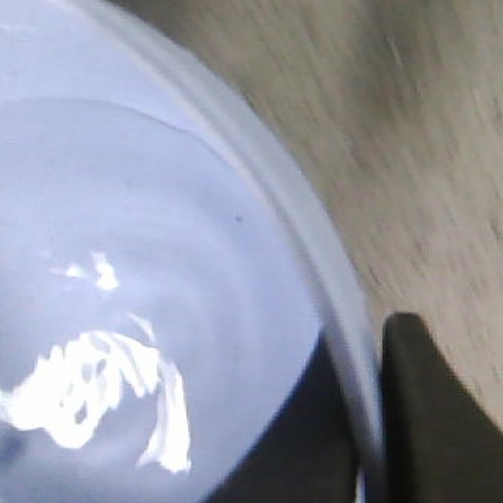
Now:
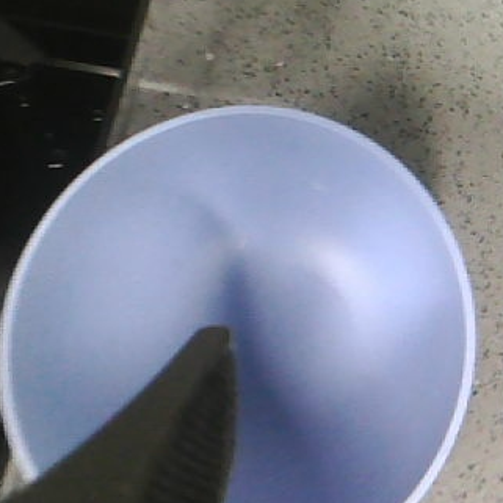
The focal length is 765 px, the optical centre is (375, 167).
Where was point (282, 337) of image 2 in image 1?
hidden
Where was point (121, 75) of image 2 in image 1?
hidden
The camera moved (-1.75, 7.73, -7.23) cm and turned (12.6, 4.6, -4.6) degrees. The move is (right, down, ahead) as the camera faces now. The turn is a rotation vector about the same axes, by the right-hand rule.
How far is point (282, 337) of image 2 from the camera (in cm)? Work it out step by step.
Match in image 1: hidden, so can't triangulate
Depth ≈ 29.7 cm
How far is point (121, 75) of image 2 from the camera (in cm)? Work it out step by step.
Match in image 1: hidden, so can't triangulate
Depth ≈ 34.1 cm
